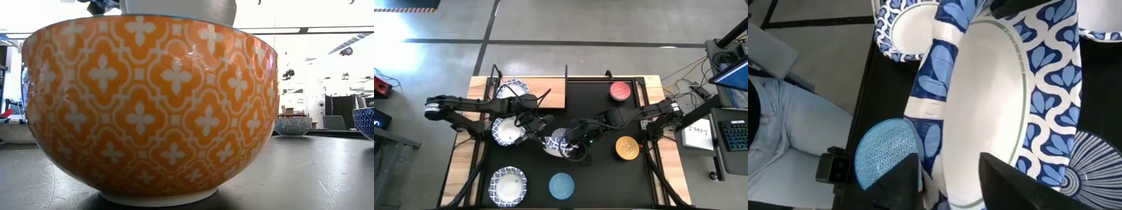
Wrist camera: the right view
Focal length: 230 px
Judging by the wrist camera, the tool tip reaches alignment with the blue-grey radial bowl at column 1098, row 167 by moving down.
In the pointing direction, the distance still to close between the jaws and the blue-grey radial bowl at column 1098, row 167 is 157 millimetres.
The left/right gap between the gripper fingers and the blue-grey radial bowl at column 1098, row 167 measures 201 millimetres to the right.
